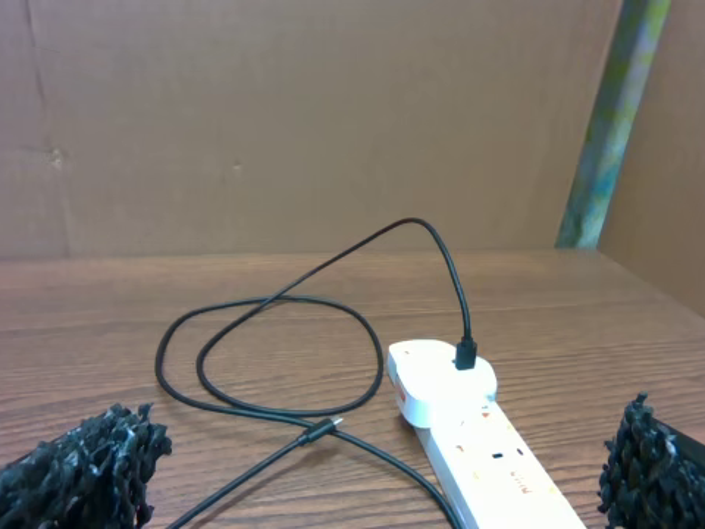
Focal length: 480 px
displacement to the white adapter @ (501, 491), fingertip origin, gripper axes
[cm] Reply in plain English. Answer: 6.8 centimetres to the right, 16.8 centimetres down and 12.8 centimetres forward from the fingertips.
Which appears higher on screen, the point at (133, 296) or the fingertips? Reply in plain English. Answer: In the frame, the point at (133, 296) appears higher than the fingertips.
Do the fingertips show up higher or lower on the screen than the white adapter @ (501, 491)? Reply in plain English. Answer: In the photo, the fingertips appear higher than the white adapter @ (501, 491).
